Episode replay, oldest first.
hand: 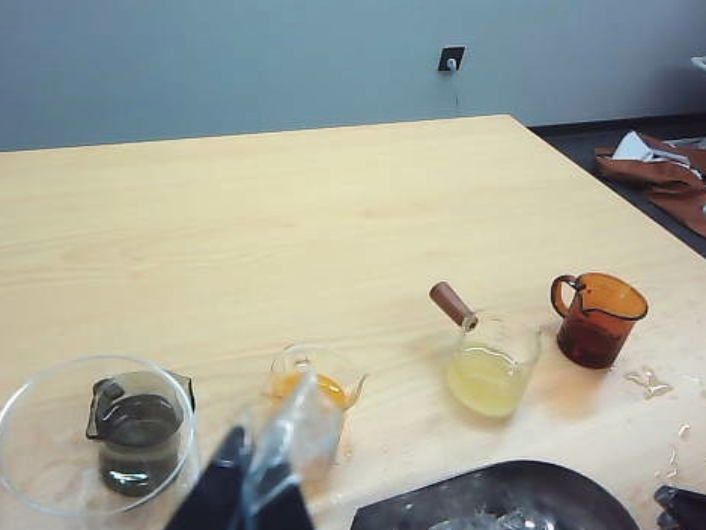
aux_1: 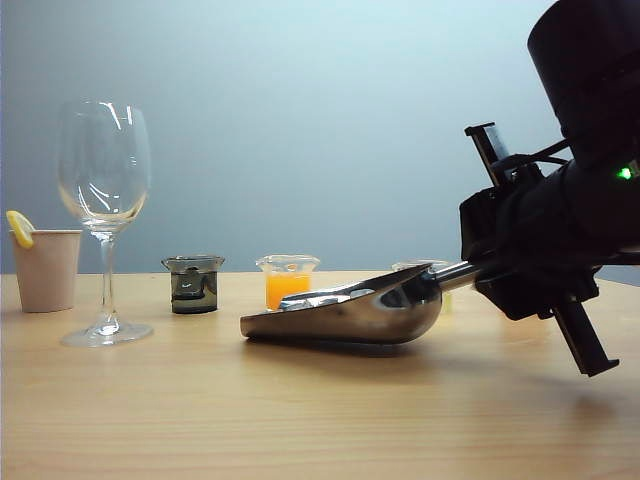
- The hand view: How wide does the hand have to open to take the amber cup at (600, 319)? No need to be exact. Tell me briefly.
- Something like 0.07 meters.
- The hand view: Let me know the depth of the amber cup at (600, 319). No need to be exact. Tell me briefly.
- Roughly 0.56 meters from the viewpoint.
